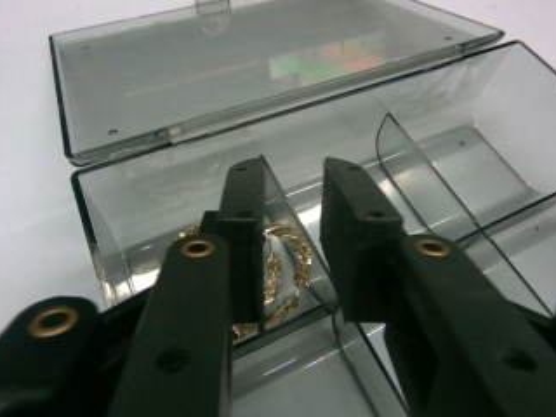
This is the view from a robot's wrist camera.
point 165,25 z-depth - 21.2 cm
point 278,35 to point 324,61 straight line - 3.2 cm
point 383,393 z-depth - 12.3 cm
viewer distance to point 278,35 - 21.6 cm
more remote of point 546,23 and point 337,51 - point 546,23
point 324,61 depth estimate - 20.9 cm
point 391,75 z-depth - 14.5 cm
